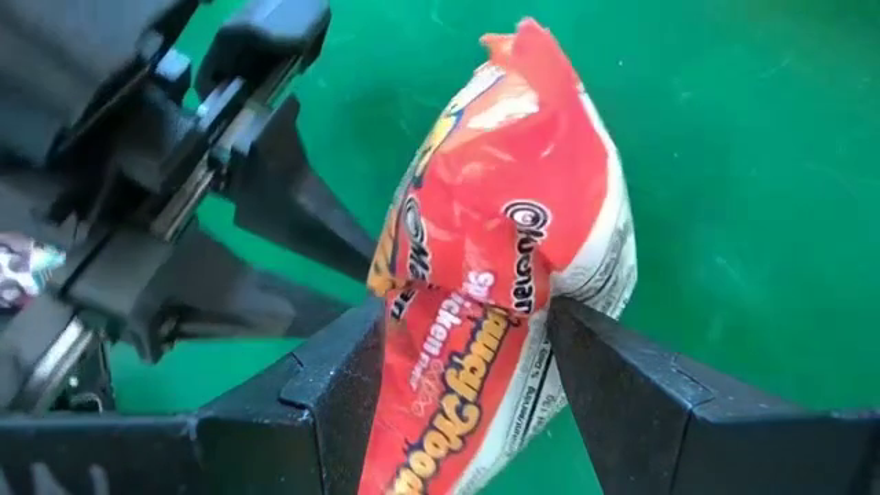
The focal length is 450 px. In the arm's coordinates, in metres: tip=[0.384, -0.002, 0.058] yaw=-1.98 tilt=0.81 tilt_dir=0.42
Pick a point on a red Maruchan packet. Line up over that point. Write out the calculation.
Red Maruchan packet: at (509, 231)
Where the gripper would land: (481, 324)
Gap right in the picture ≈ 0.014 m
Gap up in the picture ≈ 0.019 m
Picture right, in the arm's axes = (cos(yaw), sin(yaw)) = (cos(-1.98), sin(-1.98)) = (-0.398, -0.917)
Picture up, in the arm's axes = (-sin(yaw), cos(yaw)) = (0.917, -0.398)
Move = gap right × picture right + gap up × picture up = 0.014 × (-0.398, -0.917) + 0.019 × (0.917, -0.398) = (0.012, -0.020) m
Goal = tip + move = (0.384, -0.002) + (0.012, -0.020) = (0.396, -0.022) m
Length of the move = √(0.012² + (-0.020)²) = 0.023 m
Lined up before the move (within 0.02 m)? 0.023 ≥ 0.02, so no
